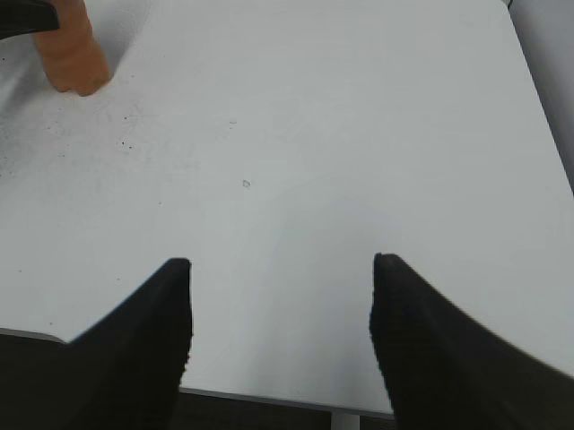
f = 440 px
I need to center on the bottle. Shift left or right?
left
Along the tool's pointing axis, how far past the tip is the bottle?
approx. 13.9 inches
